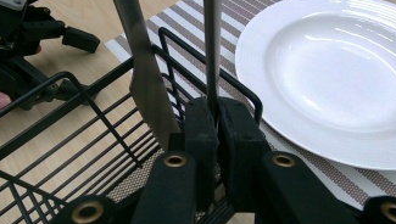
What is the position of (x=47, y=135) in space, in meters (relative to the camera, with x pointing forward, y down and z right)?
(0.267, 0.024, -0.155)

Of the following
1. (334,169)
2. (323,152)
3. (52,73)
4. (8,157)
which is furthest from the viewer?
(52,73)

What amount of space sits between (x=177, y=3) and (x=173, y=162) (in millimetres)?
346

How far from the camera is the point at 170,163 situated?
0.069m

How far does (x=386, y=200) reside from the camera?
0.058 meters

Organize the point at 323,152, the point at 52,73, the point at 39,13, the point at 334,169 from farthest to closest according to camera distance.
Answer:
the point at 52,73
the point at 39,13
the point at 334,169
the point at 323,152

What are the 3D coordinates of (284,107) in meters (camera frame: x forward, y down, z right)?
(0.240, -0.004, 0.077)

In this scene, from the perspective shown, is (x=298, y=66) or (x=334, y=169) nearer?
(x=334, y=169)

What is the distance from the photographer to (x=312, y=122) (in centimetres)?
23.7

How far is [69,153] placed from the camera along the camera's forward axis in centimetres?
25.6

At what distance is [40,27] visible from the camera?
0.274 metres

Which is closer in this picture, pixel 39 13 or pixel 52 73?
pixel 39 13

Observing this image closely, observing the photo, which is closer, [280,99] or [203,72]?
[280,99]

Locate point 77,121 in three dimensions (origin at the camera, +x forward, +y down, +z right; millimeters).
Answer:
(276, 10, -128)

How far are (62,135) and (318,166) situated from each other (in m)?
0.245

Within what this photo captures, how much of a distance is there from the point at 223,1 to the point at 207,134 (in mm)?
329

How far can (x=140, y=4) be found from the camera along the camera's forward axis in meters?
0.378

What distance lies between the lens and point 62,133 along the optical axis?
0.268 m

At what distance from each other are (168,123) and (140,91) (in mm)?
30

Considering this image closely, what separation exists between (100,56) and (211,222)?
242 mm

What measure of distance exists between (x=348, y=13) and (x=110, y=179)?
0.987 ft

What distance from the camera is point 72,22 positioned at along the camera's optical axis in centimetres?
36.6

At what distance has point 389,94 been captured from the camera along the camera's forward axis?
0.258m
